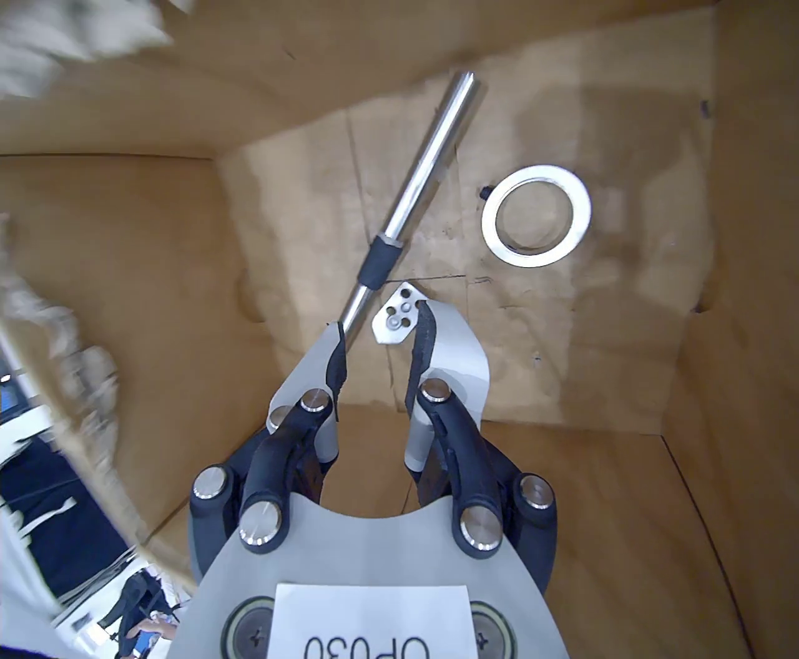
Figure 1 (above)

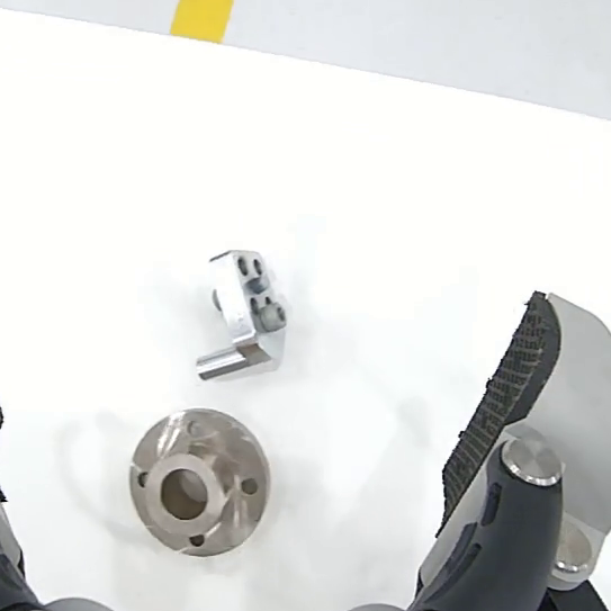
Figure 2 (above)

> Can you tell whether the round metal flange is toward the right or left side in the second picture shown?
left
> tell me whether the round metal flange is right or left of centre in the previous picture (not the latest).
right
